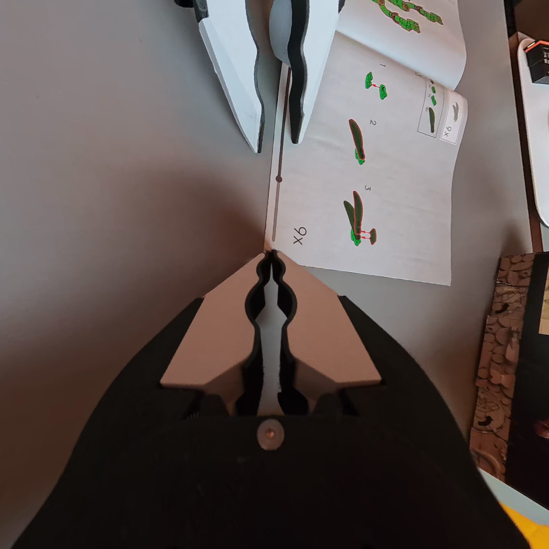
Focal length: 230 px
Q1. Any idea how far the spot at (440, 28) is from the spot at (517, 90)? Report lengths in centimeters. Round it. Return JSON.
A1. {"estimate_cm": 14}

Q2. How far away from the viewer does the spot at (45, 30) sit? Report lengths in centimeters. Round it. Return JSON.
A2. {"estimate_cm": 13}

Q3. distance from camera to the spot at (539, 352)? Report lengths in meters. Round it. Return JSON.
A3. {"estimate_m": 0.18}

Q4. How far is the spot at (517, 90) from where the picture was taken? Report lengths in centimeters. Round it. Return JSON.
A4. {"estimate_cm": 27}

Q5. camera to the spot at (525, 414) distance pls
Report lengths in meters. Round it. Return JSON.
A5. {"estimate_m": 0.17}

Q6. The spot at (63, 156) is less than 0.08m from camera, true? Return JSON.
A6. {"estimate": false}

